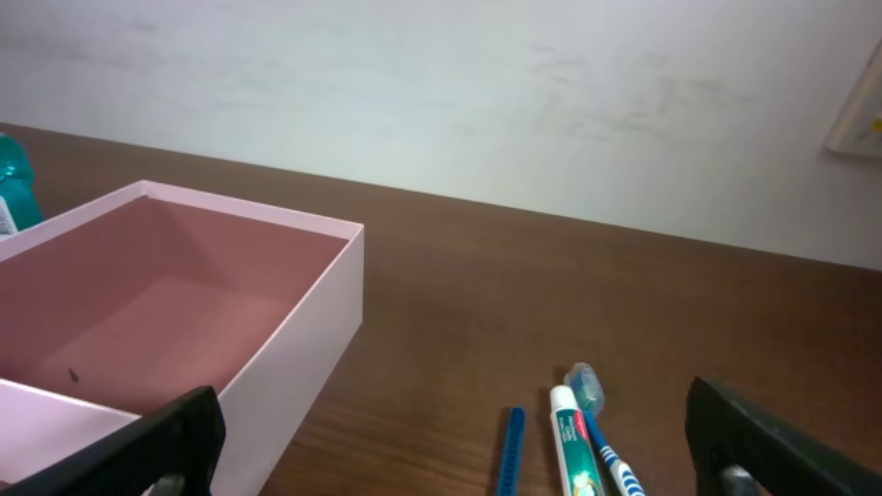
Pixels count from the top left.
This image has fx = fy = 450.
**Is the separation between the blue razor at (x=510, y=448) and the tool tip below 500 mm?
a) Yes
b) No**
a

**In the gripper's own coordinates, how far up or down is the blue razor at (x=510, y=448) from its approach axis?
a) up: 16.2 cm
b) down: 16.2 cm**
b

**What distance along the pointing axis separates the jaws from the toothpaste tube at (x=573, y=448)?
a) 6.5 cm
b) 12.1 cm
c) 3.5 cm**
b

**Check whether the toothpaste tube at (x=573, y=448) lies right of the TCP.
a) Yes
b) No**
a

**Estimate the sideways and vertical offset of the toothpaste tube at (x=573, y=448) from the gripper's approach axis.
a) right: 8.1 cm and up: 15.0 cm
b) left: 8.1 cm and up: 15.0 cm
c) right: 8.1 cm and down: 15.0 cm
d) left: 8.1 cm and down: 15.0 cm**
c

